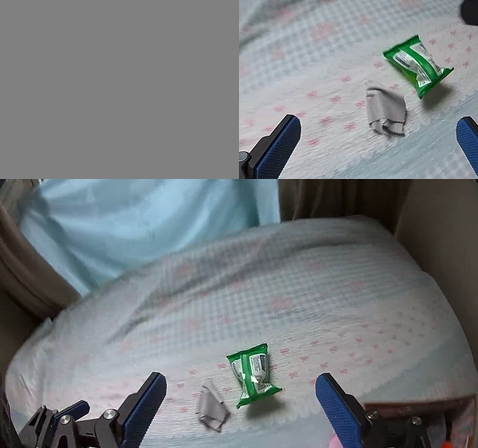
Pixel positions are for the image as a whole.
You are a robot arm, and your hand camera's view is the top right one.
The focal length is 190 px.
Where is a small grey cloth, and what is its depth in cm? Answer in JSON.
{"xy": [386, 113], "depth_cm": 26.7}
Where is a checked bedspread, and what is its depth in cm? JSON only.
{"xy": [318, 36], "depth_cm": 34.3}
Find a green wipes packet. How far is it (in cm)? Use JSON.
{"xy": [417, 65], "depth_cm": 28.6}
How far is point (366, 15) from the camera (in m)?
0.380
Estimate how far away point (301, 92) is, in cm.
28.5
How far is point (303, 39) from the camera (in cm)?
33.6
